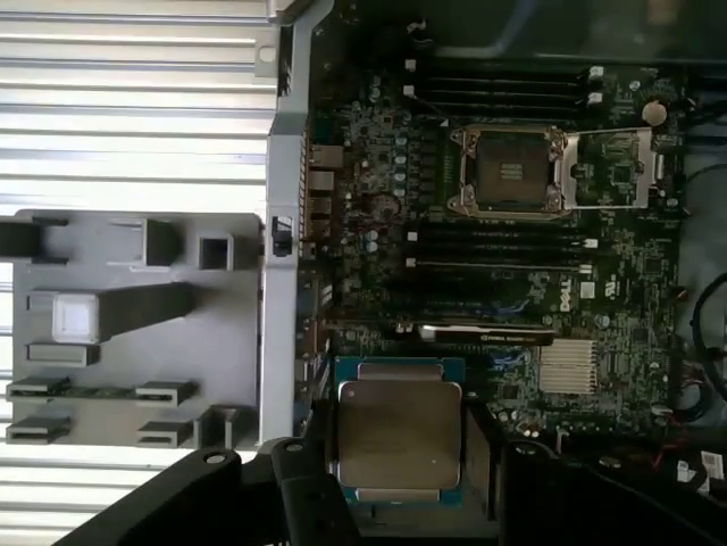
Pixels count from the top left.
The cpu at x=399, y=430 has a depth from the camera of 16 cm.
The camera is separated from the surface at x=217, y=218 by 39 cm.
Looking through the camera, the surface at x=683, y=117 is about 37 cm away.
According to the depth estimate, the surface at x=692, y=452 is 35 cm from the camera.
